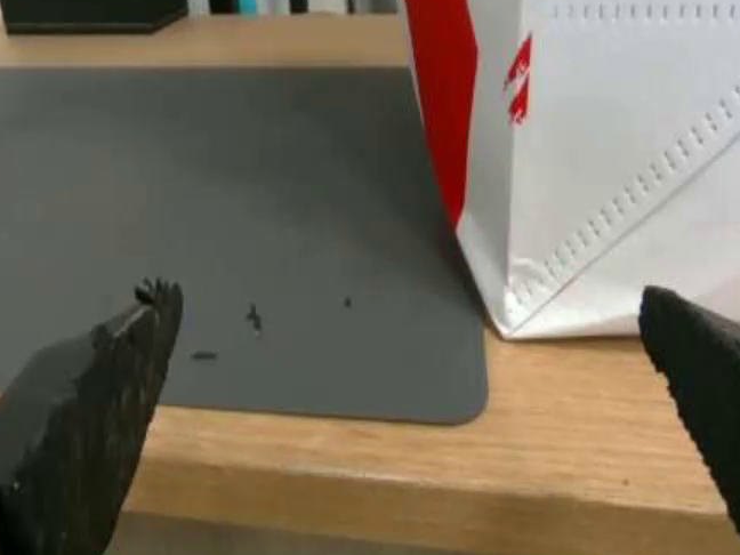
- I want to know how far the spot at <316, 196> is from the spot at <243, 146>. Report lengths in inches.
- About 3.7in
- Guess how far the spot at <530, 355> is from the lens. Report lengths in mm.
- About 259mm
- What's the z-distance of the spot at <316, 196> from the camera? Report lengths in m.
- About 0.365m
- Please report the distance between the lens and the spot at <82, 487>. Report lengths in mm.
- About 89mm
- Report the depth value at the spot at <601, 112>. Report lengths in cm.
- About 21.6cm
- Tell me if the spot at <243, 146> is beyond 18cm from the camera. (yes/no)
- Yes
